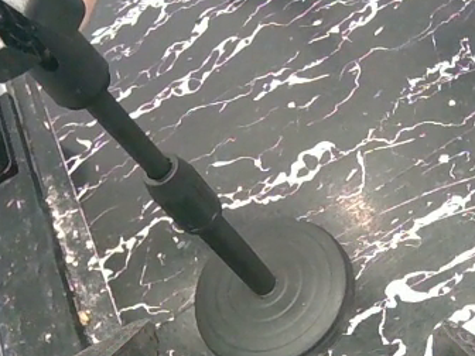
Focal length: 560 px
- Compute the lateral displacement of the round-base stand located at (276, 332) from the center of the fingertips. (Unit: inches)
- 0.5 in to the left
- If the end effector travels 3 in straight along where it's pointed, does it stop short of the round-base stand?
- Yes
